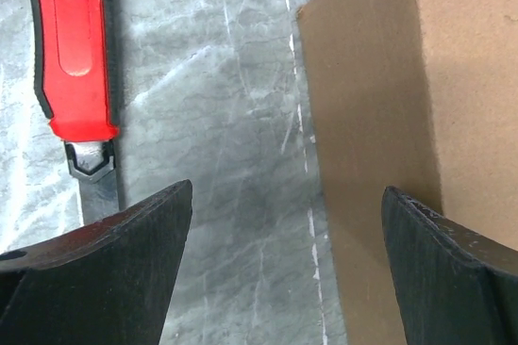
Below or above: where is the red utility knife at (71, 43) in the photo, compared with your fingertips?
above

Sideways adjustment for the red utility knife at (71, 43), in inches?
3.7 inches left

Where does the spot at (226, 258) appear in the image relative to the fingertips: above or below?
below

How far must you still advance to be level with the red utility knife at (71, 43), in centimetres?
5.2 centimetres

